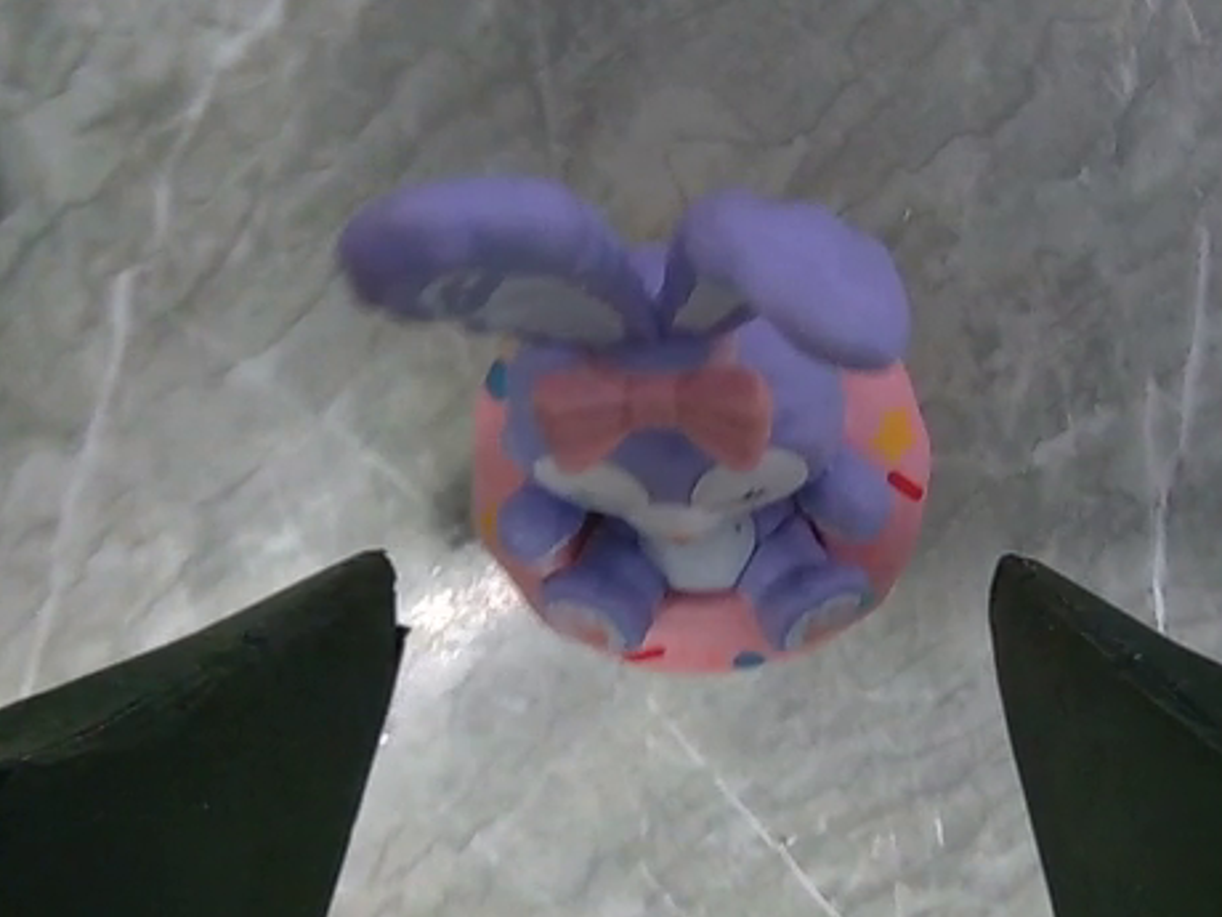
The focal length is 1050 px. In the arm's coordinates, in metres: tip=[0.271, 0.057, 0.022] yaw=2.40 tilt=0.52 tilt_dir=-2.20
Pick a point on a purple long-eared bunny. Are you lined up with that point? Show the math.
Purple long-eared bunny: pixel (676, 400)
Going straight down, the gripper lands at: (692, 583)
Error right in the picture ~ 0.005 m
Error up in the picture ~ 0.041 m
Picture right, in the arm's axes = (cos(yaw), sin(yaw)) = (cos(2.40), sin(2.40)) = (-0.737, 0.675)
Picture up, in the arm's axes = (-sin(yaw), cos(yaw)) = (-0.675, -0.737)
Move = error right * picture right + error up * picture up = 0.005 * (-0.737, 0.675) + 0.041 * (-0.675, -0.737) = (-0.031, -0.027) m
Goal = tip + move = (0.271, 0.057) + (-0.031, -0.027) = (0.240, 0.030) m
Length of the move = sqrt((-0.031)**2 + (-0.027)**2) = 0.041 m
Lined up (within 0.02 m)? 0.041 >= 0.02, so no
